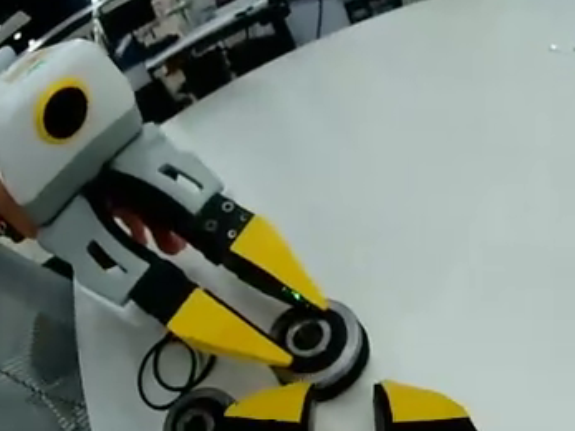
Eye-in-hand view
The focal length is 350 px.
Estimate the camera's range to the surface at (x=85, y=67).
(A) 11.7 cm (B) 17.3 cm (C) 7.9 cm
(A)
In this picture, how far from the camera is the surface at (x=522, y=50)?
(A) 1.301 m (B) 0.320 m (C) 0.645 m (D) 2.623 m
(B)
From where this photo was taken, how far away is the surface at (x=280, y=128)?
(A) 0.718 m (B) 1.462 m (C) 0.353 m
(C)
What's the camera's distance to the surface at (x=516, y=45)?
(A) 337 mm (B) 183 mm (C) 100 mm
(A)
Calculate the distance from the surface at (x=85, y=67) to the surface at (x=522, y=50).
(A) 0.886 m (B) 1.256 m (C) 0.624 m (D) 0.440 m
(D)
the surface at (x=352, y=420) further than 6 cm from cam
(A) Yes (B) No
(A)
